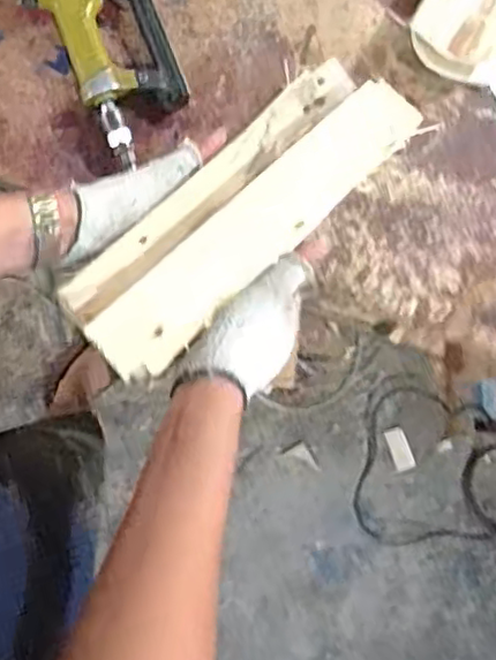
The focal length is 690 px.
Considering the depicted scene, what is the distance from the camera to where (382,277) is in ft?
2.20

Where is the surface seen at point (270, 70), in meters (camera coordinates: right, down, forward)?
(0.024, -0.260, 0.673)

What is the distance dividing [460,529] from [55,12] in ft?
3.79

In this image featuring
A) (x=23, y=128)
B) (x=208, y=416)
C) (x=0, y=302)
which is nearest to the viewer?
(x=208, y=416)

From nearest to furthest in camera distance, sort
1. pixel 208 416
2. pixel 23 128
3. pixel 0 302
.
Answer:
pixel 208 416
pixel 23 128
pixel 0 302

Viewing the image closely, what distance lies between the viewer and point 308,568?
53.65 inches

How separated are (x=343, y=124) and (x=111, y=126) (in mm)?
224

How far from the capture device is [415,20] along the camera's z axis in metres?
0.65

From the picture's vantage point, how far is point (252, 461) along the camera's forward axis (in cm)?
136.7

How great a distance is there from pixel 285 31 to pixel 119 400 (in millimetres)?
816

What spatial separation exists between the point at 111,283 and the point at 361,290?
26.6 centimetres

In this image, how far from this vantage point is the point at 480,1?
2.131 feet

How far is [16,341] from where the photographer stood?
4.278ft

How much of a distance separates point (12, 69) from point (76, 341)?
750 mm

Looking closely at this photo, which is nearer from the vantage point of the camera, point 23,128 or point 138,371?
point 138,371

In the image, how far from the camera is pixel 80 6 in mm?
610

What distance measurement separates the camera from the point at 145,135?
64.3 cm

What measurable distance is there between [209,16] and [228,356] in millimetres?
380

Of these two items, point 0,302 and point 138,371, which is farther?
point 0,302

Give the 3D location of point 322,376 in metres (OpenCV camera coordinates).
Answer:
(0.134, 0.079, 1.394)

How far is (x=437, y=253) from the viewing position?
680mm

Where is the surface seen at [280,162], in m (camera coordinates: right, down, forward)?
(0.024, -0.123, 0.504)
